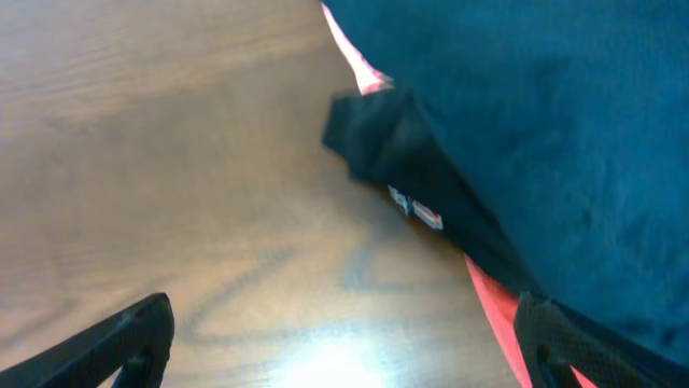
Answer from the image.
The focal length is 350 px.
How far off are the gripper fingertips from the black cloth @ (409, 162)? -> about 16.9 cm
